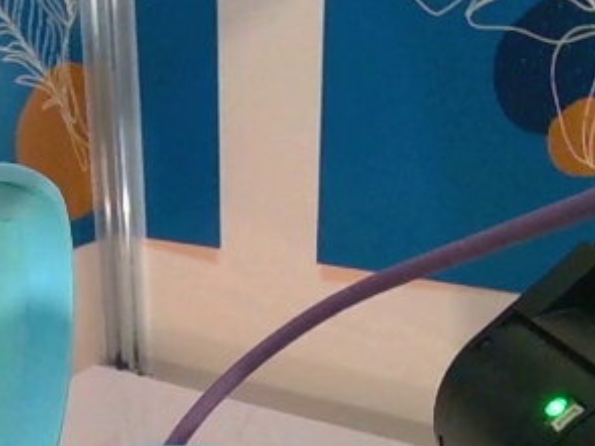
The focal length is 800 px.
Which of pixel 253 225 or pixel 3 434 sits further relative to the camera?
pixel 253 225

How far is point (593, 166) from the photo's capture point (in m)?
0.659

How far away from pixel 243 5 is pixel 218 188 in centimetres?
17.9

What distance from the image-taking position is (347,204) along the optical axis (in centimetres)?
76.0

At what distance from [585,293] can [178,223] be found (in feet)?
2.249

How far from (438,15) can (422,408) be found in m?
0.353

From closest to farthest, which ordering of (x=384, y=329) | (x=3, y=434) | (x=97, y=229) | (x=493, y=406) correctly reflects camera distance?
1. (x=3, y=434)
2. (x=493, y=406)
3. (x=384, y=329)
4. (x=97, y=229)

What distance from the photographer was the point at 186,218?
84.8 cm

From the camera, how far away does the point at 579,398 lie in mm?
169

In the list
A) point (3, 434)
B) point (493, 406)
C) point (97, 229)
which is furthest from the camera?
point (97, 229)

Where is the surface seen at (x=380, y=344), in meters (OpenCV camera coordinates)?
(0.078, 0.117, 0.772)

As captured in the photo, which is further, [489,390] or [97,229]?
[97,229]

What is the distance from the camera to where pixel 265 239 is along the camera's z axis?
0.808 metres

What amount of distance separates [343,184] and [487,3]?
0.633 ft

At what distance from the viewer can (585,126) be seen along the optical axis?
65.7cm

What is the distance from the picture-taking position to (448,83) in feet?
2.290

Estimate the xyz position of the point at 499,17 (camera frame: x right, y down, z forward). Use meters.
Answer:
(0.155, -0.159, 0.671)

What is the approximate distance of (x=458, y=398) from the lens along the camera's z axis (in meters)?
0.200

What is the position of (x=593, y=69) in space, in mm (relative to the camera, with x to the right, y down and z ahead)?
(220, -113, 647)

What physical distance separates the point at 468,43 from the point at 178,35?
287mm

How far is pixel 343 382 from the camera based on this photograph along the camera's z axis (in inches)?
31.36

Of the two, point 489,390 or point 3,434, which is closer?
point 3,434

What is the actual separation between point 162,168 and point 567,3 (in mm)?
413
